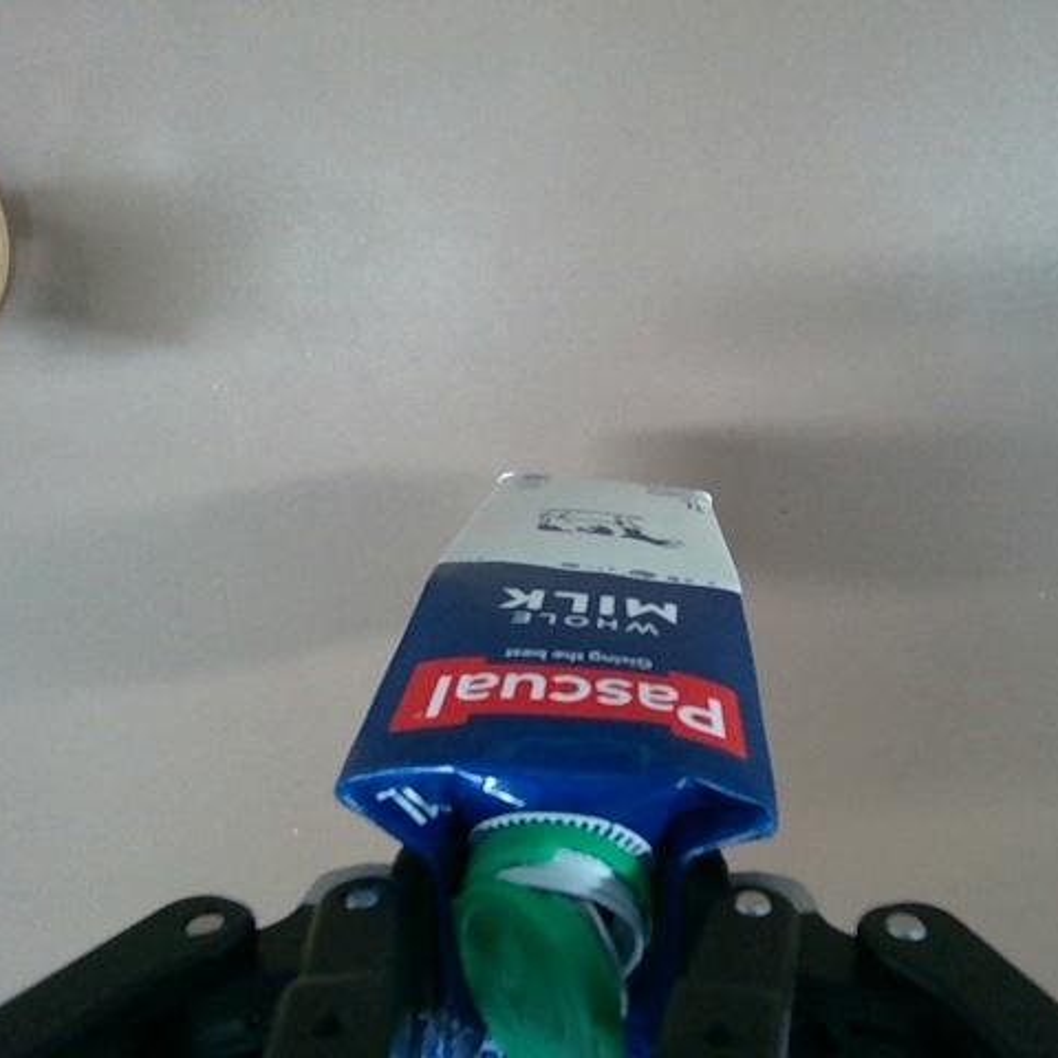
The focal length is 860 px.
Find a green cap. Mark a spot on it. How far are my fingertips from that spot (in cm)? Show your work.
Where the fingertips would meet: pixel (568, 861), depth ≈ 16.4 cm
Green cap: pixel (543, 975), depth ≈ 11.4 cm
Ahead = object depth - fingertip depth = 11.4 - 16.4 = -5.0 cm
Right of the fingertips ≈ 0.0 cm
Down from the fingertips ≈ -0.4 cm
Straight-line distance = √(ahead² + right² + down²) = √((-5.0)² + 0.0² + (-0.4)²) = 5.0 cm
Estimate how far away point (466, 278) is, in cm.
42.4
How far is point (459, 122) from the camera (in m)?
0.403
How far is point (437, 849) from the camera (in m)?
0.128
